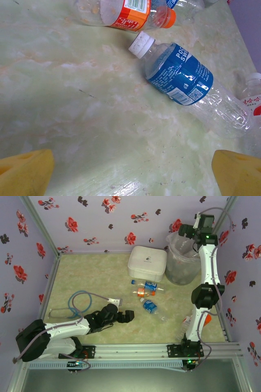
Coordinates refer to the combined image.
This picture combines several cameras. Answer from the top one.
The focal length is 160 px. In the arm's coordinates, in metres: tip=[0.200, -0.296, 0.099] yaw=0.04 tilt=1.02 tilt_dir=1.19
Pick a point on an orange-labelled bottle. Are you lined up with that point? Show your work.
Orange-labelled bottle: pixel (130, 10)
Spot straight below the gripper: (86, 153)
Error right in the image: about 0.016 m
Error up in the image: about 0.155 m
Image right, in the arm's axes = (cos(yaw), sin(yaw)) = (cos(0.04), sin(0.04)) = (0.999, 0.040)
Image up, in the arm's axes = (-sin(yaw), cos(yaw)) = (-0.040, 0.999)
Move = error right * image right + error up * image up = 0.016 * (0.999, 0.040) + 0.155 * (-0.040, 0.999) = (0.010, 0.155) m
New position = tip + move = (0.200, -0.296) + (0.010, 0.155) = (0.210, -0.141) m
Distance to move = sqrt(0.010^2 + 0.155^2) = 0.155 m
Lined up (within 0.02 m)? 0.155 >= 0.02, so no
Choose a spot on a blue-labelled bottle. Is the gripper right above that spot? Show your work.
Blue-labelled bottle: pixel (179, 75)
Spot straight below the gripper: (86, 153)
Error right in the image: about 0.087 m
Error up in the image: about 0.091 m
Image right, in the arm's axes = (cos(yaw), sin(yaw)) = (cos(0.04), sin(0.04)) = (0.999, 0.040)
Image up, in the arm's axes = (-sin(yaw), cos(yaw)) = (-0.040, 0.999)
Move = error right * image right + error up * image up = 0.087 * (0.999, 0.040) + 0.091 * (-0.040, 0.999) = (0.083, 0.094) m
New position = tip + move = (0.200, -0.296) + (0.083, 0.094) = (0.283, -0.202) m
Distance to move = sqrt(0.083^2 + 0.094^2) = 0.125 m
Lined up (within 0.02 m)? 0.125 >= 0.02, so no
